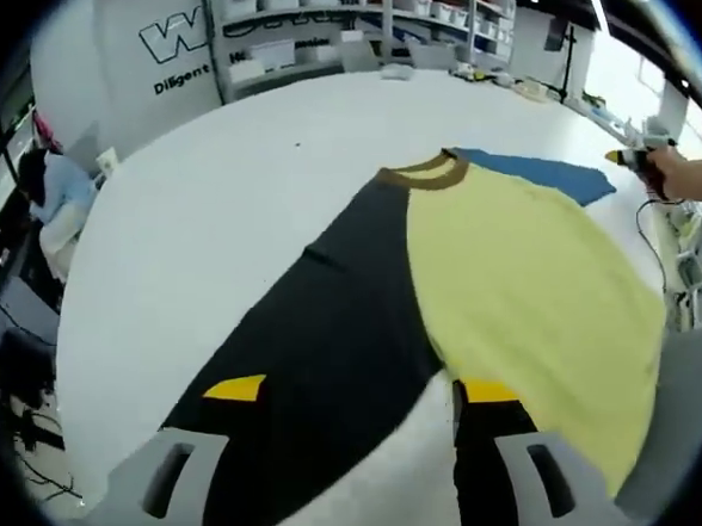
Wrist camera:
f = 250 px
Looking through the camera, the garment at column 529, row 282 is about 19 centimeters away.
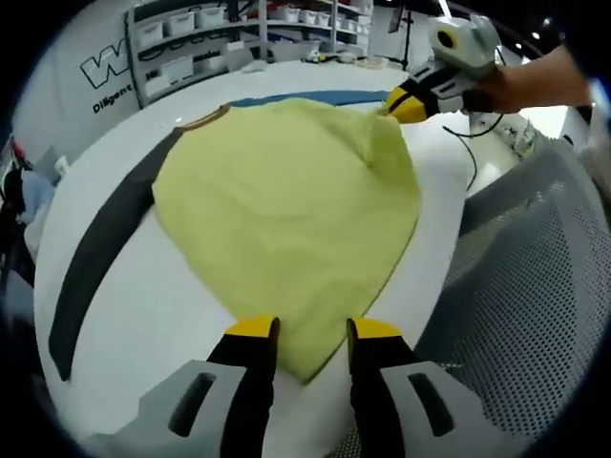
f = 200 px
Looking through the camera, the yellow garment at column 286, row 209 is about 18 centimeters away.
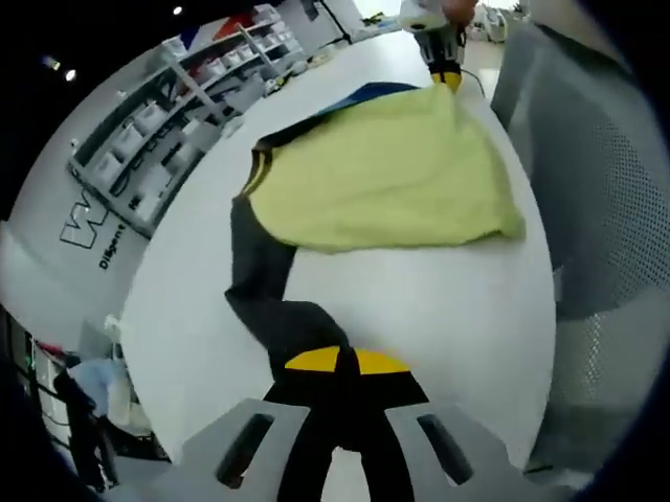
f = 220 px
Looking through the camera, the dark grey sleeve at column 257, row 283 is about 23 centimeters away.
